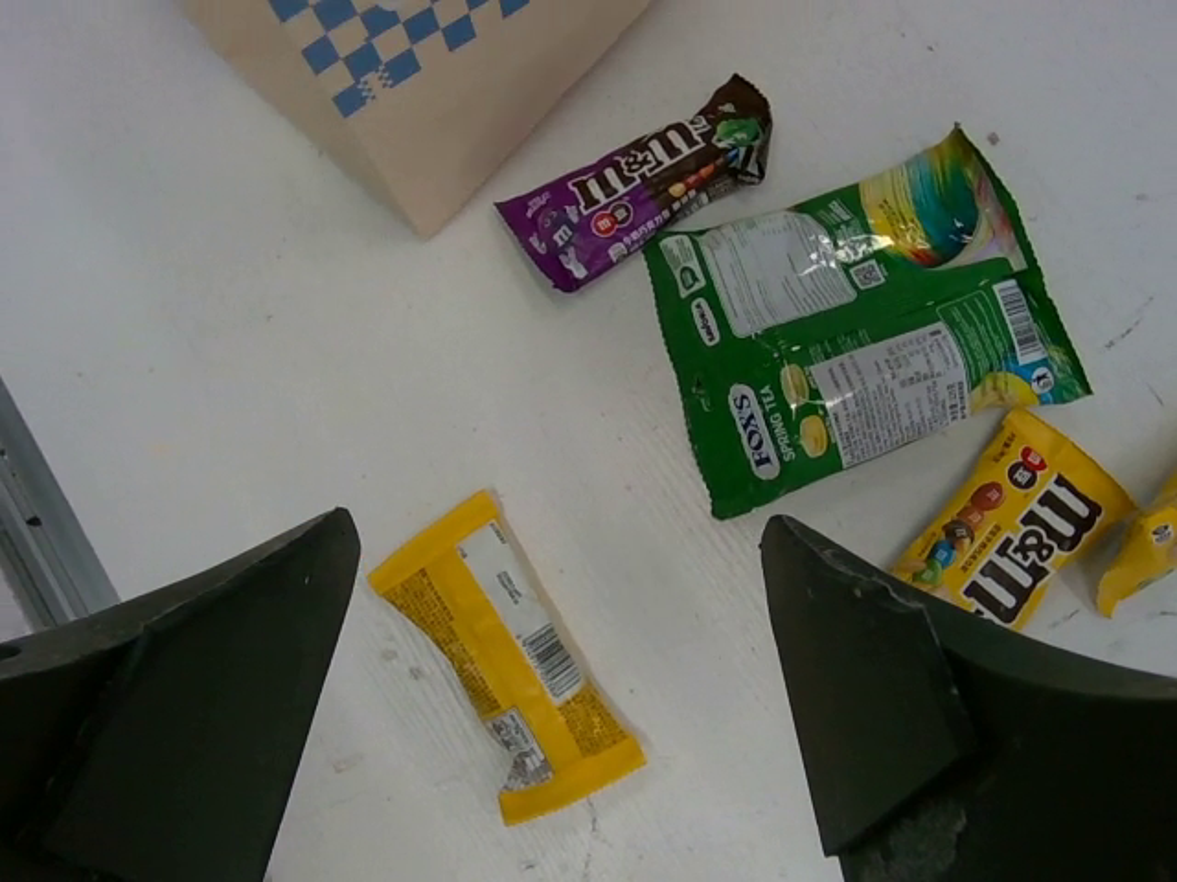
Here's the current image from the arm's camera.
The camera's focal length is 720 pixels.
Q1. how wide the green pouch at (x=839, y=326) is? A rough figure will do. Write numbers in words.
A1. six inches

Q2. Distance of the yellow bar wrapper at (x=1146, y=559) relative to the yellow candy packet at (x=464, y=583)? A rough figure will do. Write numbers in words.
A2. eleven inches

